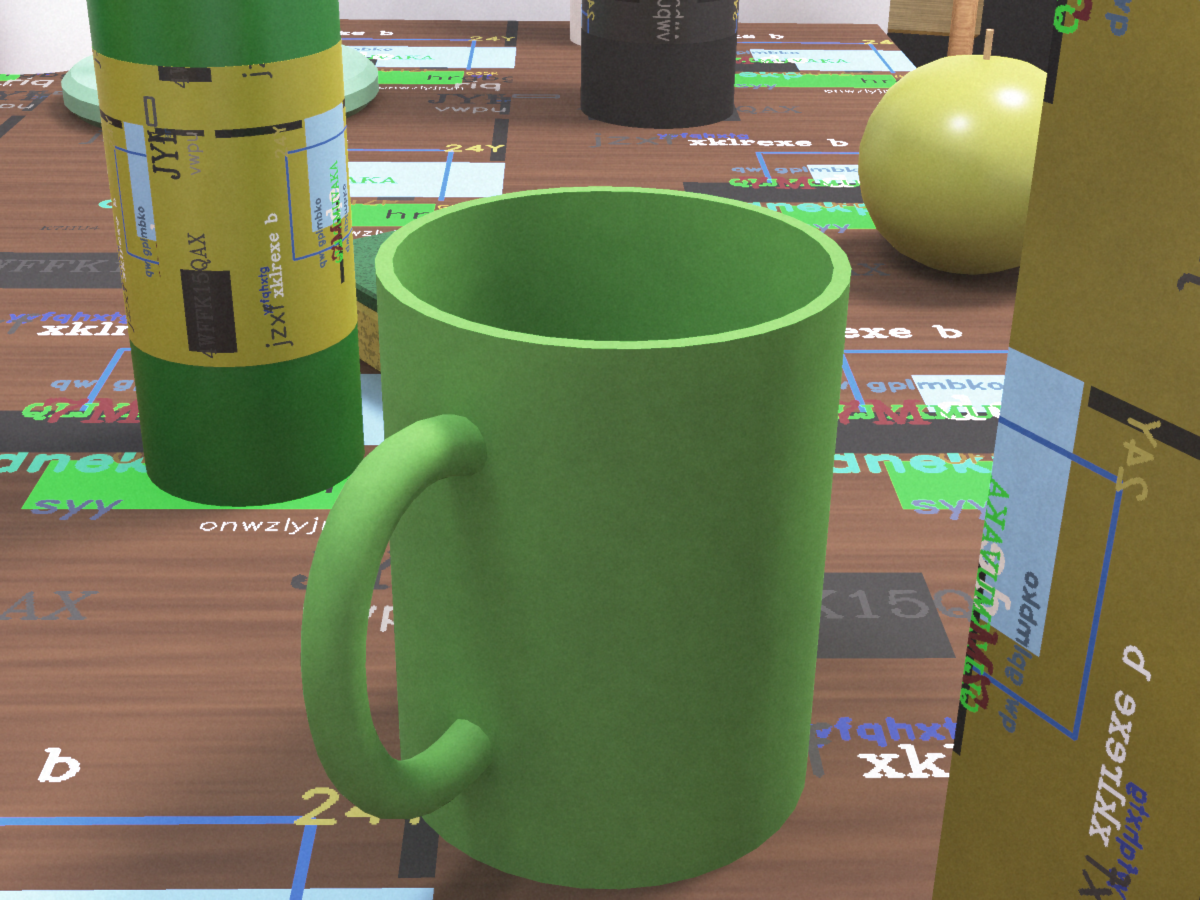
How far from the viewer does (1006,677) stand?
0.769 ft

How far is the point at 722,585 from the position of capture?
0.27 meters

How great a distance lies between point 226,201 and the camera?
38.1cm

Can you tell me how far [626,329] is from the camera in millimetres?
327

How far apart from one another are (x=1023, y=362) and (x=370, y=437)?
26.9 centimetres

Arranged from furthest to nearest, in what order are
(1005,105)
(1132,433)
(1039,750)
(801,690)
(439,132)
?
(439,132)
(1005,105)
(801,690)
(1039,750)
(1132,433)

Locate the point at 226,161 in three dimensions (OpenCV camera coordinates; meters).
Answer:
(-0.088, -0.068, 0.376)

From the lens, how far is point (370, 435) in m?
0.46

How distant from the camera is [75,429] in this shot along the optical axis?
0.46m

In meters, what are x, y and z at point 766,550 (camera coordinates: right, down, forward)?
(0.028, 0.017, 0.269)

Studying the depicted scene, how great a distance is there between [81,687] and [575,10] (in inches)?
25.71

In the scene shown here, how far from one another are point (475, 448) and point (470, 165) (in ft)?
1.52

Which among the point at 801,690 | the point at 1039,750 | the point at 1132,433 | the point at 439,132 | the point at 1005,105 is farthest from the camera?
the point at 439,132

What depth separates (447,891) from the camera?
0.947 ft

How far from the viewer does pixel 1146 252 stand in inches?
7.67

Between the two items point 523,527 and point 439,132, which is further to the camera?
point 439,132

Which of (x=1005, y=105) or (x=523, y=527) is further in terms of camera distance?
(x=1005, y=105)

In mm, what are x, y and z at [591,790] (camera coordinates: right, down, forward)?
(-1, 60, 280)

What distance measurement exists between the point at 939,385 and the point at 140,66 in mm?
255

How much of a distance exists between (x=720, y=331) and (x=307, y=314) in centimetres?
12.9

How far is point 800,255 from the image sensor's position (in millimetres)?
296

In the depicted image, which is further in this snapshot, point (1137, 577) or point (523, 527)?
point (523, 527)
